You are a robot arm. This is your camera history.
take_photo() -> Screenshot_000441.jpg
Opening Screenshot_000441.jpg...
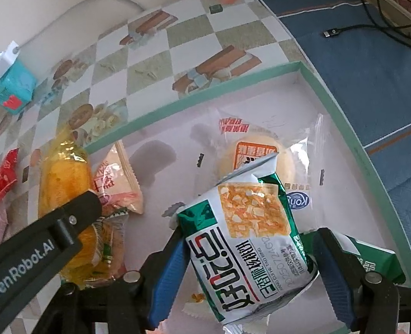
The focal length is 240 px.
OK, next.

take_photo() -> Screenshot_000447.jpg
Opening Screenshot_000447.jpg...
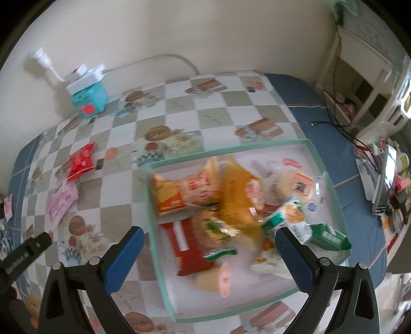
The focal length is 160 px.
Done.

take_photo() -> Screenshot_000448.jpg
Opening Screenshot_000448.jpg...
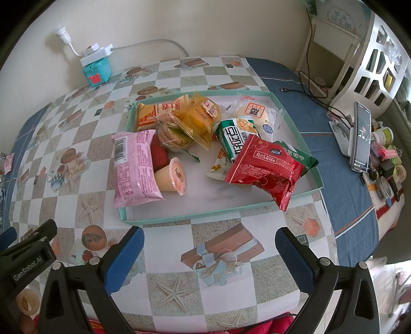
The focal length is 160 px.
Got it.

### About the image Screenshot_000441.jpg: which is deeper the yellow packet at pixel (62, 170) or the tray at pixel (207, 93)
tray

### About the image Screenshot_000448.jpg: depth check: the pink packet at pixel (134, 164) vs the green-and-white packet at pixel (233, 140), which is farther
green-and-white packet

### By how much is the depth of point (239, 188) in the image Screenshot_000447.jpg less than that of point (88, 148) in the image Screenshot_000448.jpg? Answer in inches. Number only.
2.5

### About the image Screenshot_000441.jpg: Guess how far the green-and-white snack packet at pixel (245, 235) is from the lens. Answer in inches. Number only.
3.9

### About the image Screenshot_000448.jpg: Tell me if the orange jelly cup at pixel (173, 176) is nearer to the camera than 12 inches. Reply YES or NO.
YES

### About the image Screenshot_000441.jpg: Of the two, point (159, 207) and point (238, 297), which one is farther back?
point (159, 207)

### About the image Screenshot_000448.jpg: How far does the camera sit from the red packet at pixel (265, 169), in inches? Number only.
6.6

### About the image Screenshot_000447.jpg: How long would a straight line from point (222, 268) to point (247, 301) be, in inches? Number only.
3.1

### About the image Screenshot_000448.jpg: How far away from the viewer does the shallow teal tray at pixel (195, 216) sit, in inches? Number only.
7.6

